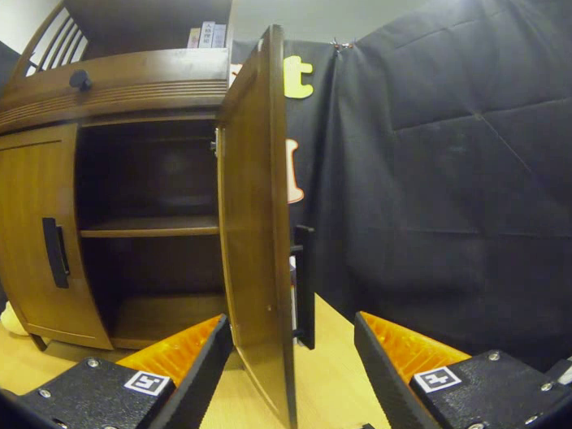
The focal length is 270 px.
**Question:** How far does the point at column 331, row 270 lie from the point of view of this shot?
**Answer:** approx. 1.097 meters

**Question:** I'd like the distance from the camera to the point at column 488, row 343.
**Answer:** approx. 0.460 meters

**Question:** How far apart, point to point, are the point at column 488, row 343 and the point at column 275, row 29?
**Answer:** approx. 0.847 meters

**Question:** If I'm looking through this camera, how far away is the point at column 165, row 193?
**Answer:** approx. 0.720 meters

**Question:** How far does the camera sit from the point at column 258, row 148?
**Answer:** approx. 0.191 meters

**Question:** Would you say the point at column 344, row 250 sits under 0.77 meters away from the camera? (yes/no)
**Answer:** no

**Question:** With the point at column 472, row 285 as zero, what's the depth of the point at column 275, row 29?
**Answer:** approx. -0.388 meters

